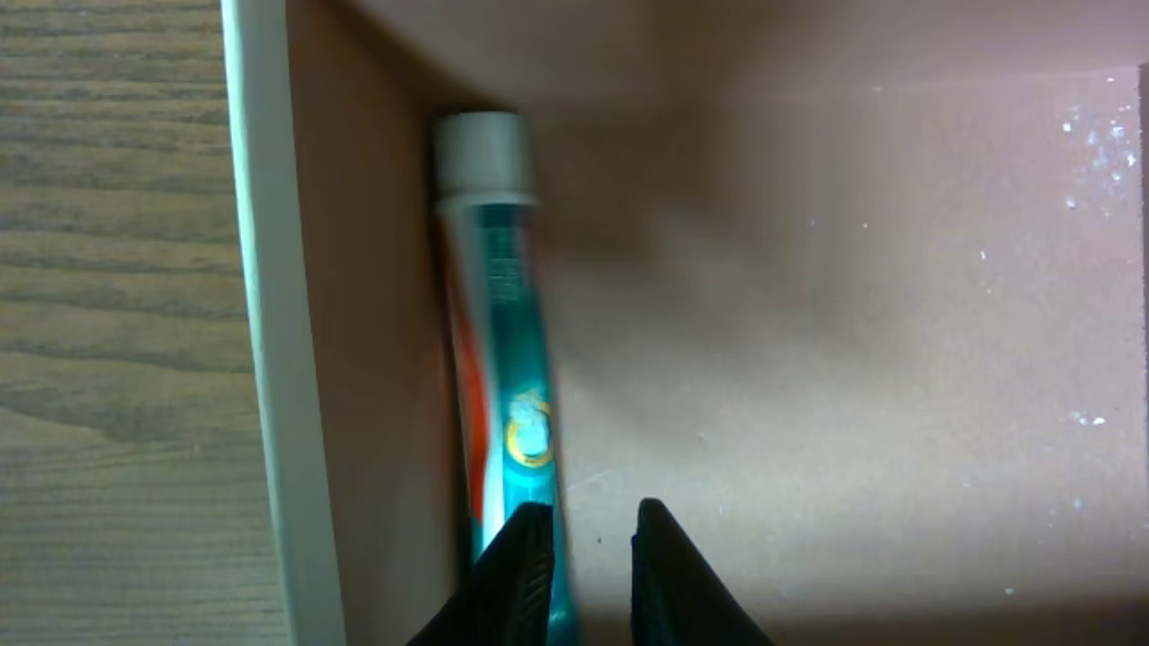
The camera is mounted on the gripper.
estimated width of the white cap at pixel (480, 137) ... 2.1 centimetres
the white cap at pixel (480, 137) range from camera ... 13.8 centimetres
